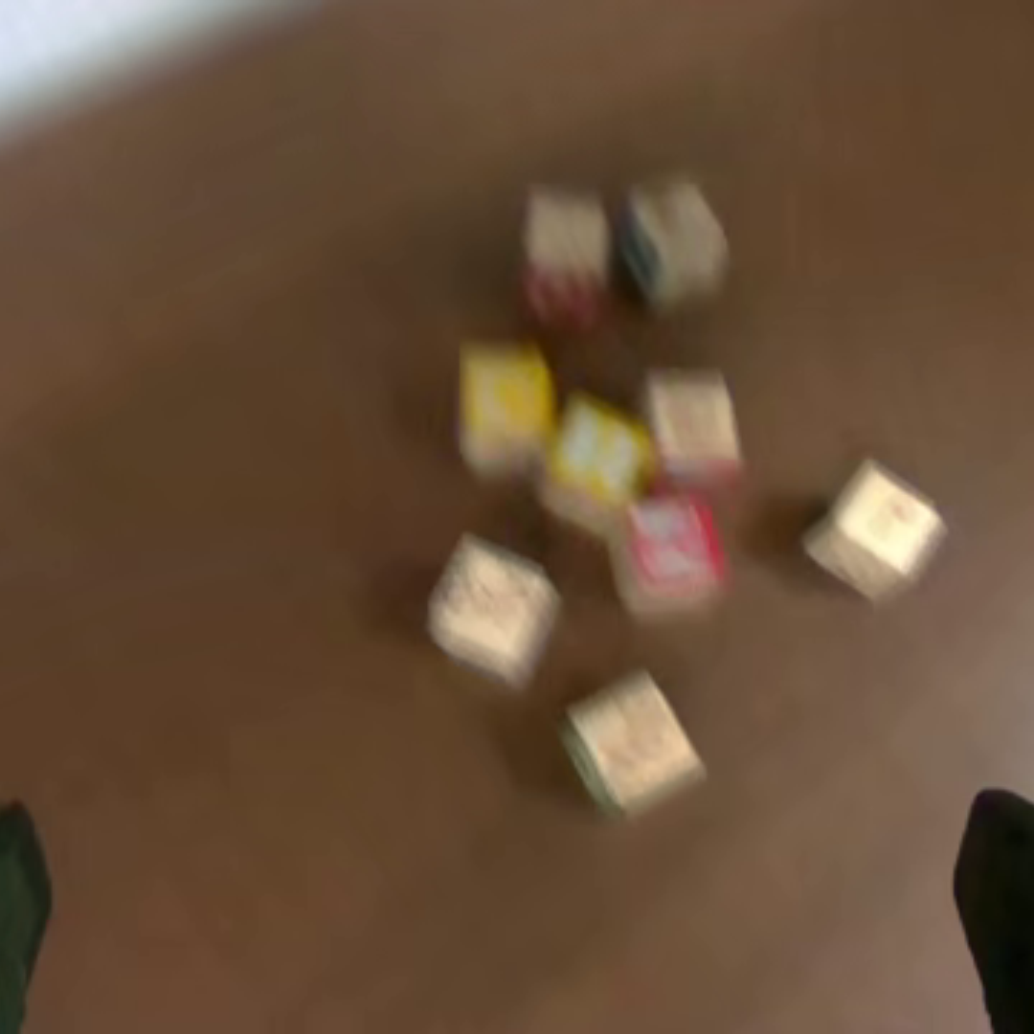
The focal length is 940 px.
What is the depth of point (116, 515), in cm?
34.2
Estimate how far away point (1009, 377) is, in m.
0.40
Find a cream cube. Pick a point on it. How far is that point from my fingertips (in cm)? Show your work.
Where the fingertips would meet: pixel (499, 850), depth ≈ 9.5 cm
Cream cube: pixel (871, 544), depth ≈ 33.0 cm
Forward = object depth - fingertip depth = 33.0 - 9.5 = 23.5 cm
Right of the fingertips ≈ 12.9 cm
Down from the fingertips ≈ -2.5 cm
Distance = √(forward² + right² + down²) = √(23.5² + 12.9² + (-2.5)²) = 26.9 cm
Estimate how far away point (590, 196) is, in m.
0.42
